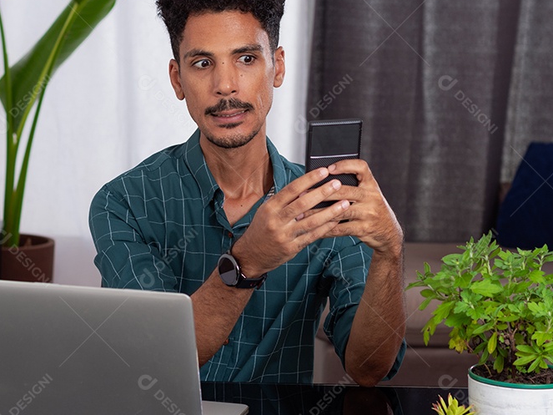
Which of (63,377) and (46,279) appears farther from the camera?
(46,279)

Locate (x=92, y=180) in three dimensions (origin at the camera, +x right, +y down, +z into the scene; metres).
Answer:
(-0.69, -0.10, 3.75)

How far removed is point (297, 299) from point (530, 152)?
91.4 inches

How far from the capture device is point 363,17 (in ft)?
12.6

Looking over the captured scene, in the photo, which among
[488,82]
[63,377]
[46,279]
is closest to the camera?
[63,377]

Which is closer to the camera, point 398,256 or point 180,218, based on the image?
point 398,256

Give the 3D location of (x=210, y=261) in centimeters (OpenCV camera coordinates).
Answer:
(-11, 9, 172)

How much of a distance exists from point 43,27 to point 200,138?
2114 millimetres

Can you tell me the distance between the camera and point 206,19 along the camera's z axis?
1.63 meters

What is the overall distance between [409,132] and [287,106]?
1.64 feet

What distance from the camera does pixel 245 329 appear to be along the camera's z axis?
1681 mm

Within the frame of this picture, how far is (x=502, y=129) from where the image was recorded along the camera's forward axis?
3941 millimetres

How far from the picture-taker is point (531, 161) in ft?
12.3

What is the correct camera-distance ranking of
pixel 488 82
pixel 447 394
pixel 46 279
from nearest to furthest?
pixel 447 394 → pixel 46 279 → pixel 488 82

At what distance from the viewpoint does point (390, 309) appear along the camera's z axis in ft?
4.91

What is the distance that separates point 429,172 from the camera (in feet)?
13.1

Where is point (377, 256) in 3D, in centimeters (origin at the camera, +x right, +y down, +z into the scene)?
(15, 7, 146)

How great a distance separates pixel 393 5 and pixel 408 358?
4.78ft

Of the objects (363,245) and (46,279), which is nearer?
(363,245)

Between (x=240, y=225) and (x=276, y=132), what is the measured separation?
83.2 inches

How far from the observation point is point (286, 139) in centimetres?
380

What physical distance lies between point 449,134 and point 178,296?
9.84ft

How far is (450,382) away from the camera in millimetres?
3038
